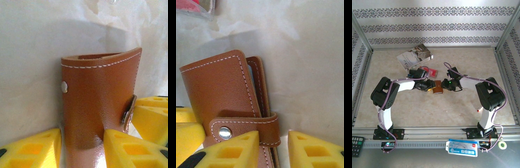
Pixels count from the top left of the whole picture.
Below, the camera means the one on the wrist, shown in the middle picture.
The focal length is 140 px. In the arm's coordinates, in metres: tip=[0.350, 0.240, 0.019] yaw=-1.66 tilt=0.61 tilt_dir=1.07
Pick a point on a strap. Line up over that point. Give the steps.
Strap: at (249, 124)
Where the gripper would land: (274, 137)
Error right in the image ≈ -0.012 m
Error up in the image ≈ 0.011 m
Image right, in the arm's axes = (cos(yaw), sin(yaw)) = (cos(-1.66), sin(-1.66)) = (-0.089, -0.996)
Image up, in the arm's axes = (-sin(yaw), cos(yaw)) = (0.996, -0.089)
Move = error right × image right + error up × image up = -0.012 × (-0.089, -0.996) + 0.011 × (0.996, -0.089) = (0.012, 0.011) m
New position = tip + move = (0.350, 0.240) + (0.012, 0.011) = (0.362, 0.251) m
Distance to move = √(0.012² + 0.011²) = 0.016 m
Lined up to begin with (within 0.02 m)? 0.016 < 0.02, so yes
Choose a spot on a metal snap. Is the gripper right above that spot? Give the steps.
Metal snap: at (224, 132)
Where the gripper would land: (274, 137)
Error right in the image ≈ -0.028 m
Error up in the image ≈ 0.003 m
Image right, in the arm's axes = (cos(yaw), sin(yaw)) = (cos(-1.66), sin(-1.66)) = (-0.089, -0.996)
Image up, in the arm's axes = (-sin(yaw), cos(yaw)) = (0.996, -0.089)
Move = error right × image right + error up × image up = -0.028 × (-0.089, -0.996) + 0.003 × (0.996, -0.089) = (0.005, 0.028) m
New position = tip + move = (0.350, 0.240) + (0.005, 0.028) = (0.355, 0.268) m
Distance to move = √(0.005² + 0.028²) = 0.028 m
Lined up (within 0.02 m)? 0.028 ≥ 0.02, so no
